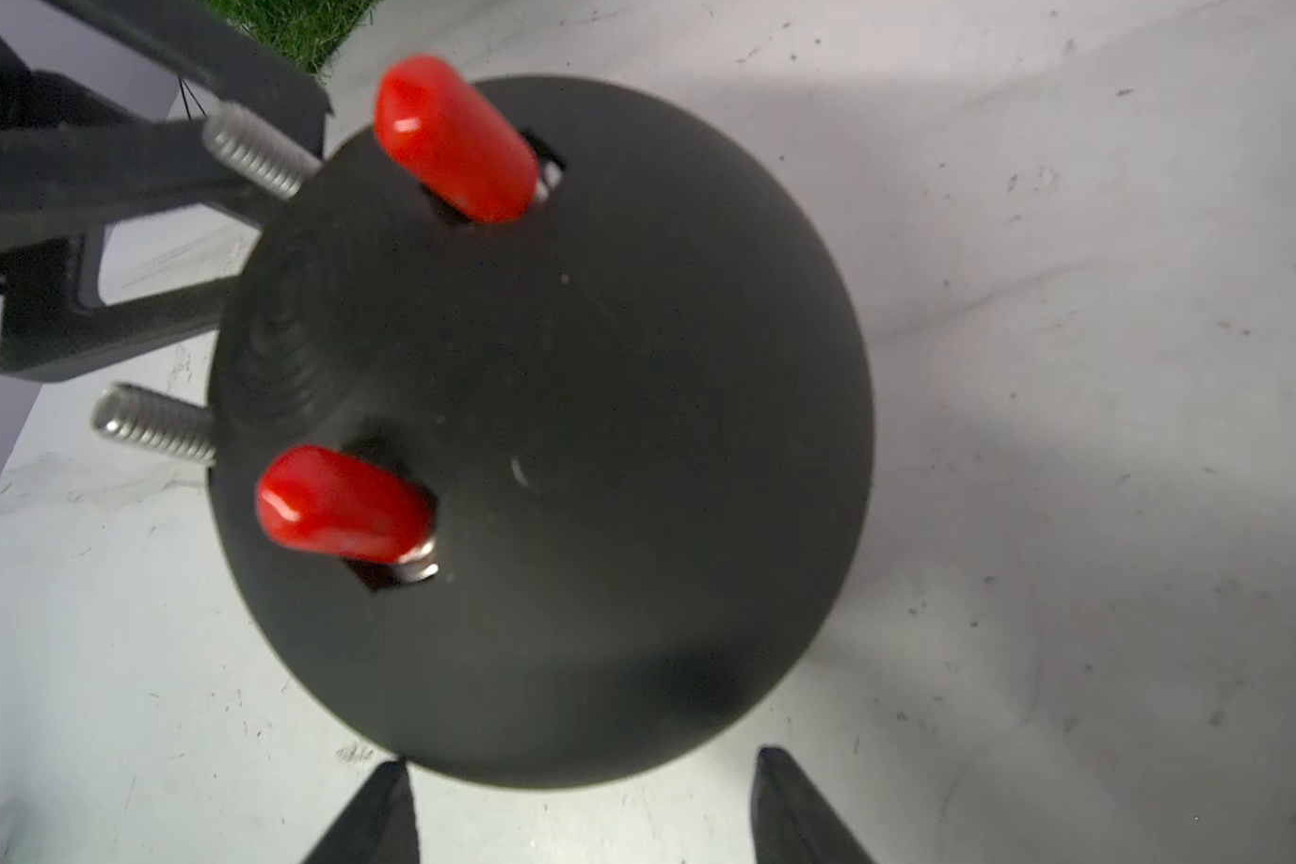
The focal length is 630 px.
1. how long is the red cap at (447,136)
Options: 4.0 cm | 7.4 cm | 13.6 cm | 2.2 cm
2.2 cm
2. Hey, how wide's the red cap at (447,136)?
1.2 cm
3. Estimate how far from the lens the red cap at (447,136) is.
Options: 19.4 cm | 11.8 cm | 7.1 cm | 32.0 cm
7.1 cm
